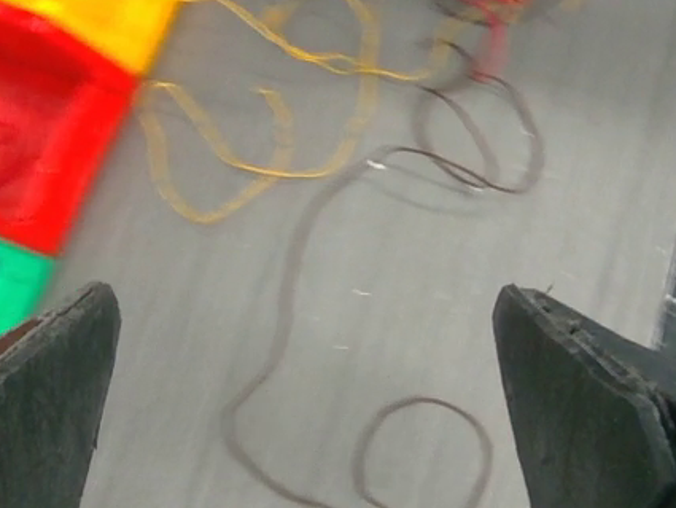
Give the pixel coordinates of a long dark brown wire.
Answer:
(487, 459)

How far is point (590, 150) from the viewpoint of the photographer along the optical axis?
0.431 metres

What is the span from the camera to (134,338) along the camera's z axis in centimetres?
42.0

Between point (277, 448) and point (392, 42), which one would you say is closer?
point (277, 448)

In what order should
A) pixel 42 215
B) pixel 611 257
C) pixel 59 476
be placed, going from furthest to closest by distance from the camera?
pixel 611 257, pixel 42 215, pixel 59 476

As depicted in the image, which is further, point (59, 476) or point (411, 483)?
point (411, 483)

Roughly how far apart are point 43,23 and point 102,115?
0.061 meters

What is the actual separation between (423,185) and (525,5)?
142mm

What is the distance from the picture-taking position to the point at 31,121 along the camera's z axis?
44.2 centimetres

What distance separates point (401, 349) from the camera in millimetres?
415

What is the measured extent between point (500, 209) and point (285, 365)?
162 mm

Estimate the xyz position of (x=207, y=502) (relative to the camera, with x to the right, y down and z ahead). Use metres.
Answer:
(-0.075, 0.143, 0.404)

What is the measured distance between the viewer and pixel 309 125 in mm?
439

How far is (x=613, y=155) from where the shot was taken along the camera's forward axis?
43.0 cm

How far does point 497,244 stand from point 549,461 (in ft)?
1.026

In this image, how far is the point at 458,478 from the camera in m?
0.402

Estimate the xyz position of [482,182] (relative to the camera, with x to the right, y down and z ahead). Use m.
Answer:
(0.091, -0.045, 0.430)

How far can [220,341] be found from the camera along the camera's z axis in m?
0.419
